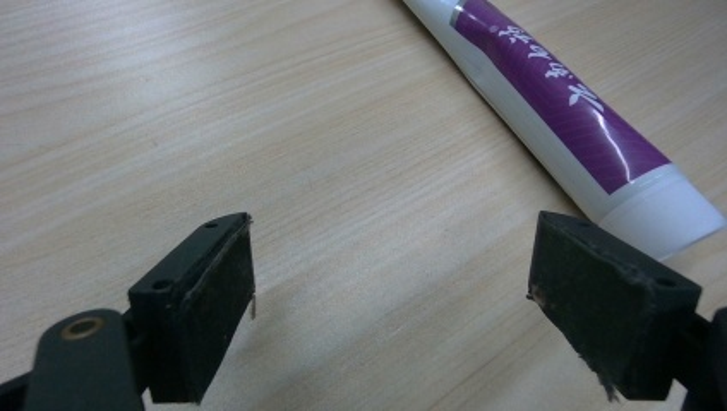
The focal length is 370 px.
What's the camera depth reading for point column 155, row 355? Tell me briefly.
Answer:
Point column 155, row 355 sits about 6.2 cm away.
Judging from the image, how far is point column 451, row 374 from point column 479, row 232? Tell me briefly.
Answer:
Roughly 5.0 cm.
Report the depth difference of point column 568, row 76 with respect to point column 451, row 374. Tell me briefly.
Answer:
Just about 2.6 cm.
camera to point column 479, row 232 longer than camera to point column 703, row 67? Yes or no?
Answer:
No
